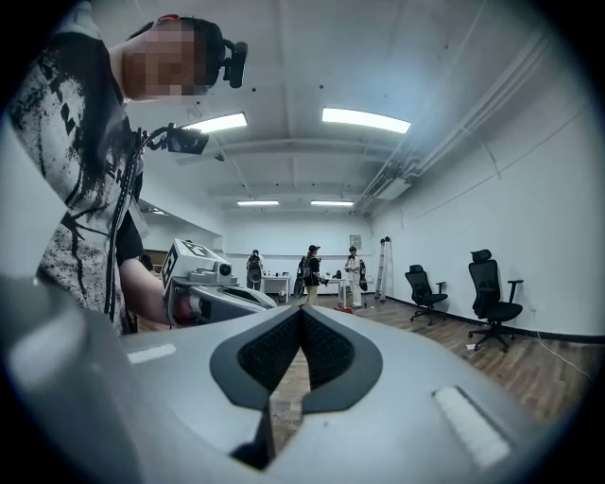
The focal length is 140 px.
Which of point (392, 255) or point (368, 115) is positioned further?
point (392, 255)

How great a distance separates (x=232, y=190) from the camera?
4.10 meters

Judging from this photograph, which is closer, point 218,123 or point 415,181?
point 218,123

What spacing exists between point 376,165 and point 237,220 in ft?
15.29

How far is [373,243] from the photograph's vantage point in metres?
4.72

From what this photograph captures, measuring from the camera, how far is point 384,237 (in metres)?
4.06

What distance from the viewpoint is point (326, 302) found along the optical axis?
362.3cm

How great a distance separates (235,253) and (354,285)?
3852mm

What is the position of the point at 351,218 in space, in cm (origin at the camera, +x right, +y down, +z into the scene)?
(183.1, -64.2, 497.4)

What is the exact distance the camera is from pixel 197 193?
3.50m

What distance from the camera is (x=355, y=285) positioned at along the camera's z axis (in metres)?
3.31

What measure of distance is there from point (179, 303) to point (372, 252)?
532.4 centimetres

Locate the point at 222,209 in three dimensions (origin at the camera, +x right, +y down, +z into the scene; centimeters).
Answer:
(-284.9, -99.7, 482.2)

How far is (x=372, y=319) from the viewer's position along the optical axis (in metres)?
2.33

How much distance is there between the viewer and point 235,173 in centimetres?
326.3

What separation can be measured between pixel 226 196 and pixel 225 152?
5.667 feet

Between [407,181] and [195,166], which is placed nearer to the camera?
[407,181]

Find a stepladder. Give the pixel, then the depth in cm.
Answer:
(382, 269), 378.0 cm
